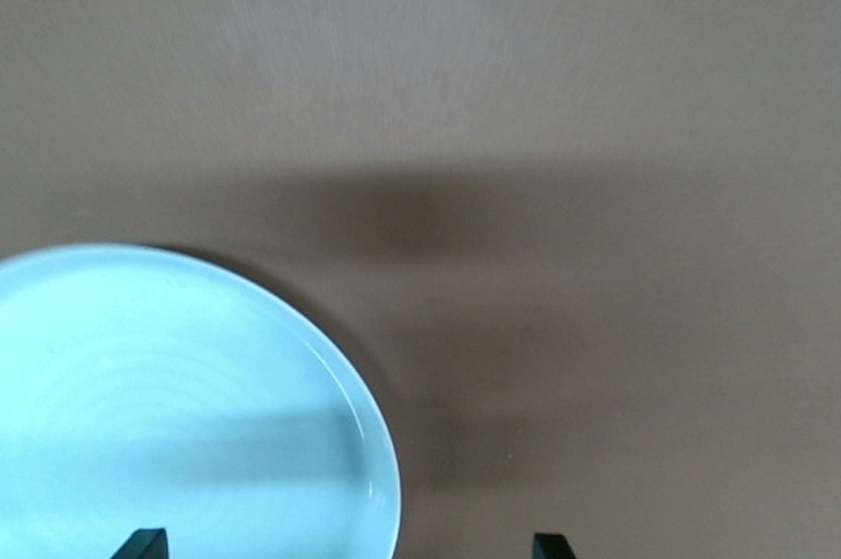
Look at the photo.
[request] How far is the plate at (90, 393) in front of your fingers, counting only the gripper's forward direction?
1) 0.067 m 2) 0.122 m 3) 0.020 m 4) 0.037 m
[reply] 1) 0.067 m
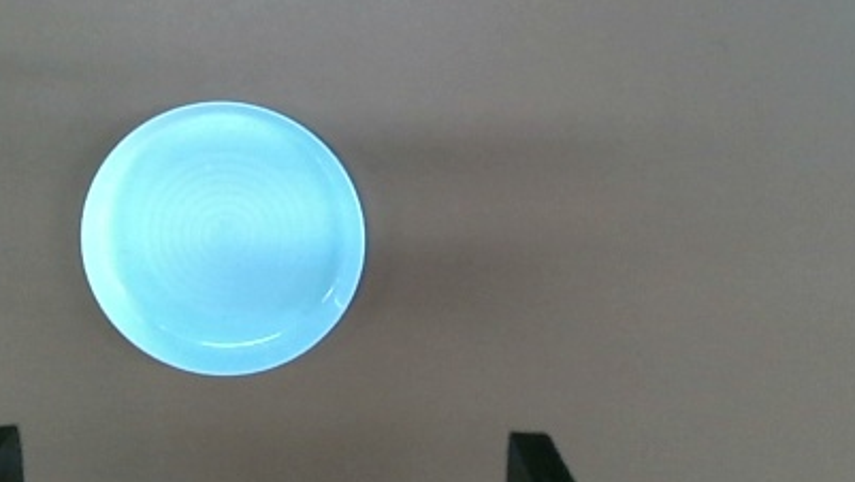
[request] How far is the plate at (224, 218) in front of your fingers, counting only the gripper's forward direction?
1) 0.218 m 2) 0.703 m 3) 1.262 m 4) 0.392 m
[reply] 4) 0.392 m
